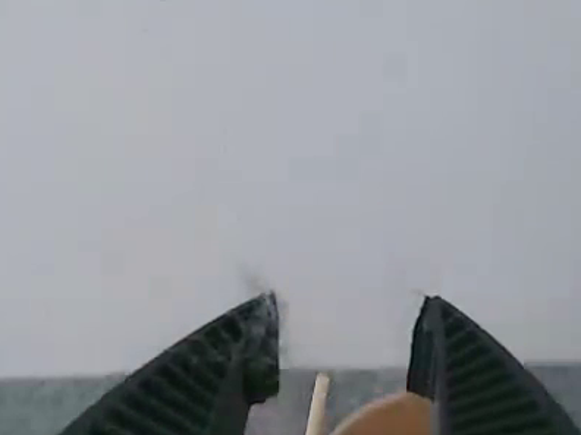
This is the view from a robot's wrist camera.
Input: Which has the larger distance to the camera, point (203, 356) or point (320, 73)?
(1) point (203, 356)
(2) point (320, 73)
Output: (2)
Input: Which has the larger distance to the camera, point (93, 123) or point (138, 251)?
(1) point (93, 123)
(2) point (138, 251)
Output: (2)
Input: Tell me the distance from the viewpoint to point (267, 226).
(1) 45.7 cm
(2) 30.7 cm
Output: (1)
Input: What depth does the camera see point (81, 179) at?
(1) 27.8 cm
(2) 45.7 cm
Output: (2)
Input: Work out how far point (115, 68) is from the camera's viewpoint.
(1) 23.0 cm
(2) 39.9 cm
(3) 119.7 cm
(4) 69.1 cm
Output: (2)
Input: Length of the straight line joining point (93, 123) and point (115, 68)?
(1) 4.6 cm
(2) 2.1 cm
Output: (1)
